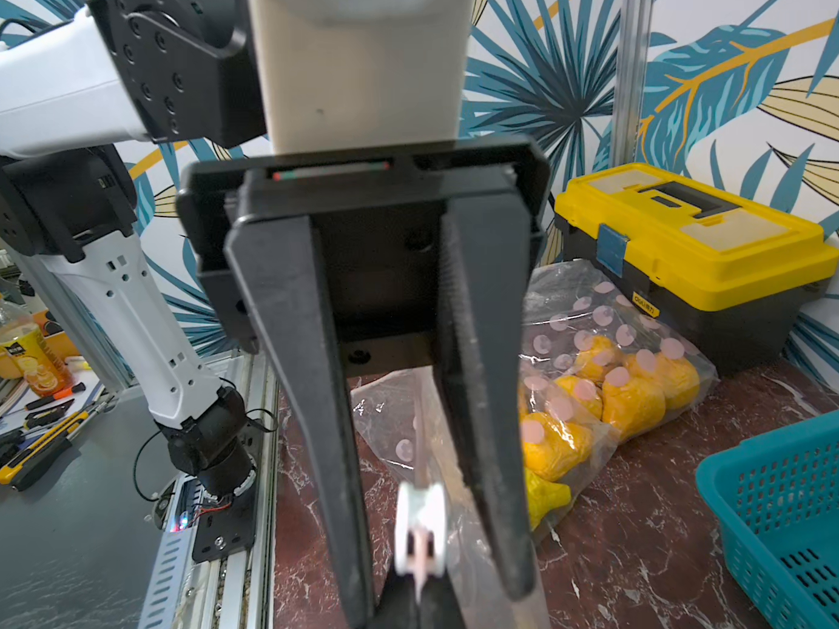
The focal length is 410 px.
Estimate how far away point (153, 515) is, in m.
0.542
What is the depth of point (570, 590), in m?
0.393
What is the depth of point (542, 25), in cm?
65.2
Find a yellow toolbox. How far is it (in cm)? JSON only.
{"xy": [712, 261], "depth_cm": 45.7}
